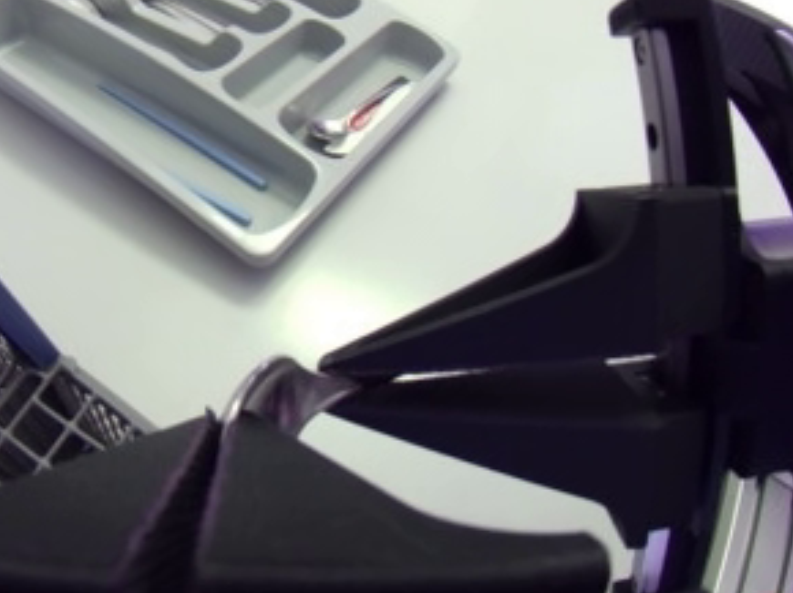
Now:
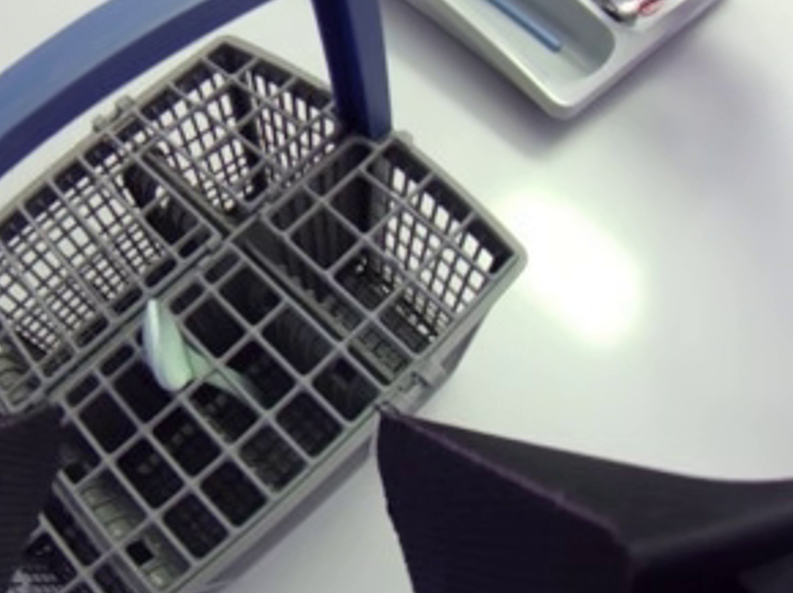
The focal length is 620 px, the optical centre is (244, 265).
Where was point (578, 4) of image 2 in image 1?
[278, 142]
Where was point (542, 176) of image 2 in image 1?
[248, 323]
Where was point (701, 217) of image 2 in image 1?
hidden
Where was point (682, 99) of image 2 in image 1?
[394, 209]
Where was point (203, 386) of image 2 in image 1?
out of view
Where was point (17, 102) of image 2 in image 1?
out of view
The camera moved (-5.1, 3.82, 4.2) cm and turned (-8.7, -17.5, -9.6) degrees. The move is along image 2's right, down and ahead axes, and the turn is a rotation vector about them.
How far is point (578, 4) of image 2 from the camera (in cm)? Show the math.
Match in image 1: (278, 142)
Lens distortion: too large to triangulate
Depth ~ 32.9 cm
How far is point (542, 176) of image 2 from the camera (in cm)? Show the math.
Match in image 1: (248, 323)
Lens distortion: too large to triangulate
Depth ~ 32.1 cm
